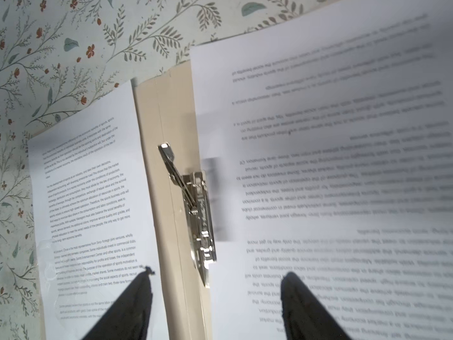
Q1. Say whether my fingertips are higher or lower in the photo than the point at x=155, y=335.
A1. Higher.

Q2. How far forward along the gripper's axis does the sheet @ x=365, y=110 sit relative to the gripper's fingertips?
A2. 9.5cm forward.

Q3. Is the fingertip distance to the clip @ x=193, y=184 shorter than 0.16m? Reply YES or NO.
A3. YES.

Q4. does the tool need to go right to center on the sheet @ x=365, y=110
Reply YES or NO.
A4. YES.

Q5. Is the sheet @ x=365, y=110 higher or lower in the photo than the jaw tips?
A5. Higher.

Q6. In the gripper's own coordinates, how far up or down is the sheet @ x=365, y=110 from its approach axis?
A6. 4.8cm up.

